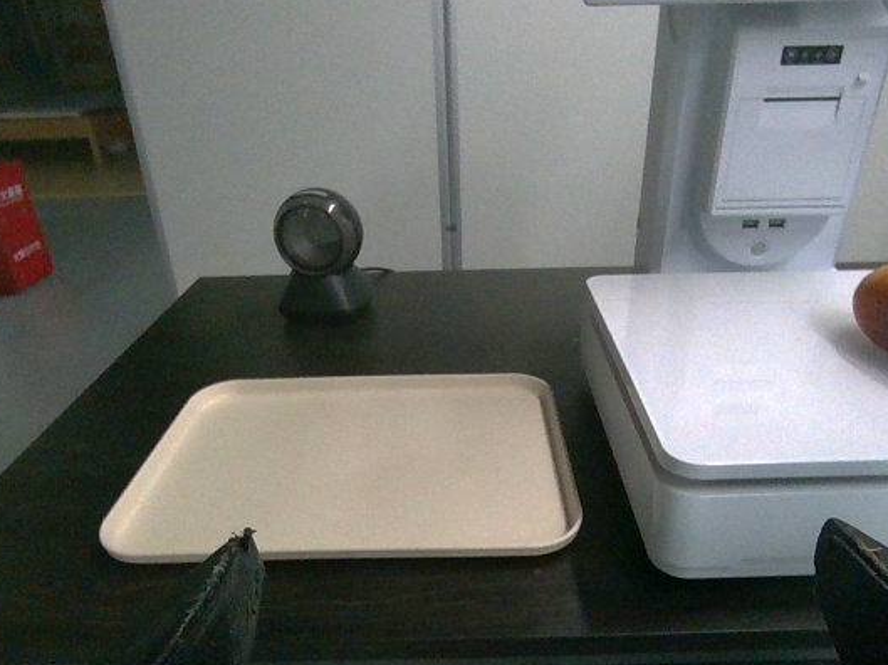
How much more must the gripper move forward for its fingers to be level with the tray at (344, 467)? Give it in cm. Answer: Approximately 32.5 cm.
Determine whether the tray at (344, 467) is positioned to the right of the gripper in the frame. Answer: No.
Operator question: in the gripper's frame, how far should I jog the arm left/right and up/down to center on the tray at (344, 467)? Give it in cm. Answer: 10.2 cm left; 21.5 cm down.
